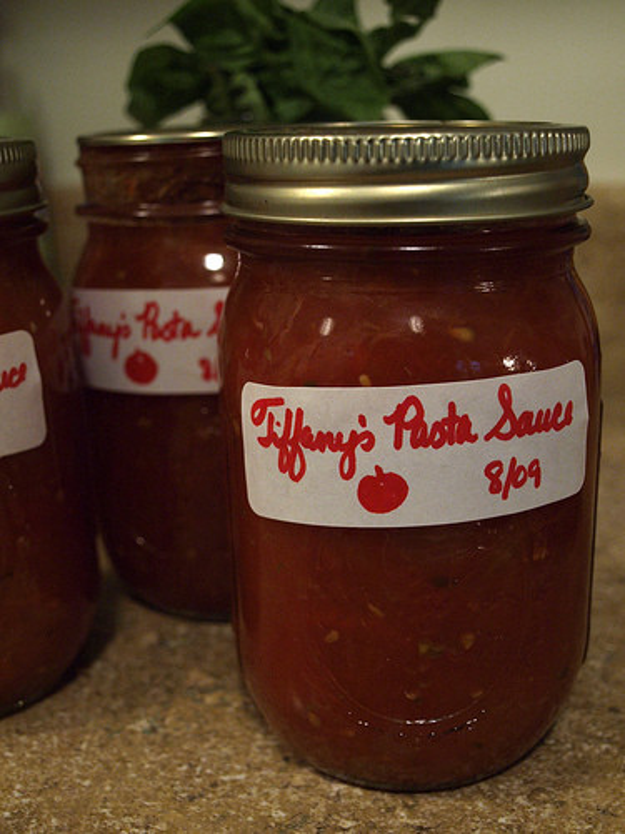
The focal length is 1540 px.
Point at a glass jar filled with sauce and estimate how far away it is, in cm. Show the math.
Location: (410, 439)
Edges: (405, 124), (410, 789)
Size in the image = √((410 − 405)² + (789 − 124)²) = 665 px
Real size ≈ 13.6 cm
Distance from the camera = focal length × real size ÷ size in the image = 1540 × 13.6 ÷ 665 = 31.5 cm
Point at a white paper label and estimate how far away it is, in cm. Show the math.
Location: (415, 449)
Edges: (245, 462), (585, 436)
Size in the image = √((585 − 245)² + (462 − 436)²) = 341 px
Real size ≈ 6.9 cm
Distance from the camera = focal length × real size ÷ size in the image = 1540 × 6.9 ÷ 341 = 31.2 cm
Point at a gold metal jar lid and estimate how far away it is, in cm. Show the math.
Location: (407, 172)
Edges: (227, 175), (584, 169)
Size in the image = √((584 − 227)² + (175 − 169)²) = 357 px
Real size ≈ 6.9 cm
Distance from the camera = focal length × real size ÷ size in the image = 1540 × 6.9 ÷ 357 = 29.8 cm
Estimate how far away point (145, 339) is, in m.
0.385
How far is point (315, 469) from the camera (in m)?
0.314
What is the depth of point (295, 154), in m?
0.301
